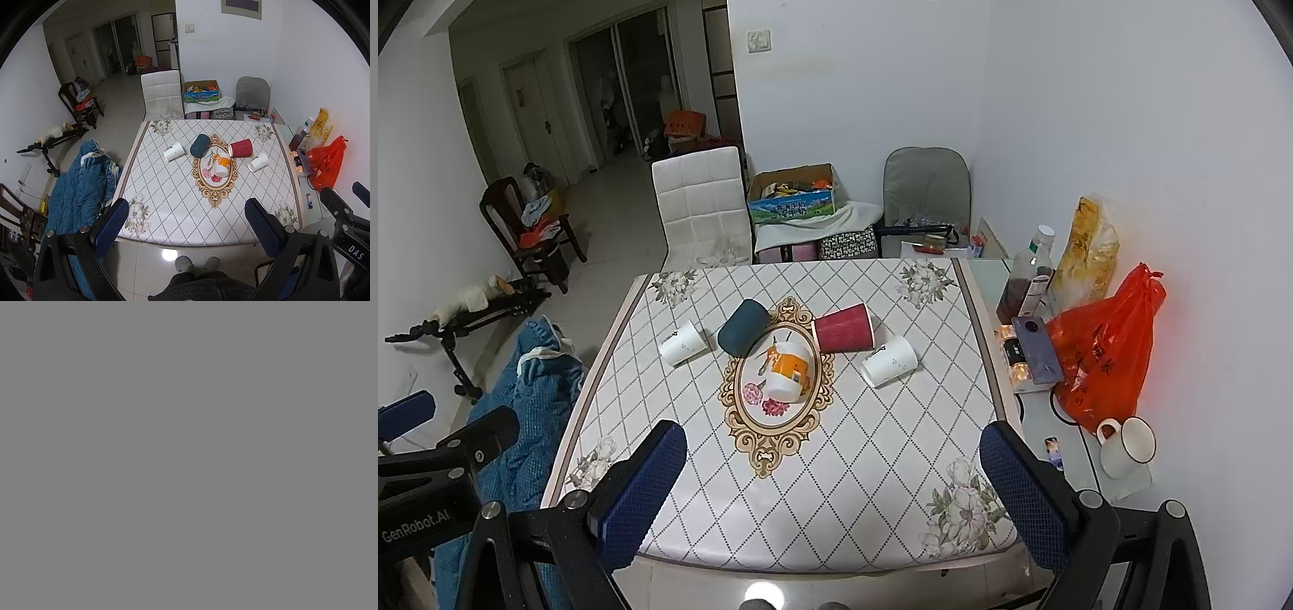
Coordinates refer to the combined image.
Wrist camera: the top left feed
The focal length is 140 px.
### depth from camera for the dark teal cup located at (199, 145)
approx. 67.7 cm

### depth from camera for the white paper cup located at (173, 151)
approx. 66.6 cm

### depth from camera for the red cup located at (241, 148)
approx. 63.7 cm

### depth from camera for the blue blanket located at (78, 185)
approx. 87.2 cm

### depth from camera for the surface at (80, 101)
approx. 175.2 cm

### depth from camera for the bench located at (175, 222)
approx. 51.8 cm

